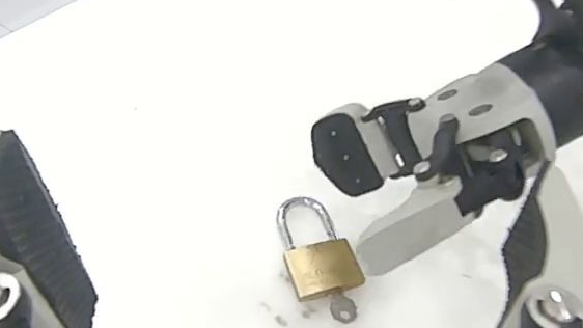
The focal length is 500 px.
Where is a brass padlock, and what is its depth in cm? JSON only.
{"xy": [323, 268], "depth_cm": 31.9}
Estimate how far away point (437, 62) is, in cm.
49.6
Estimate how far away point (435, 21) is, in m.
0.541
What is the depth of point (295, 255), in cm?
32.4
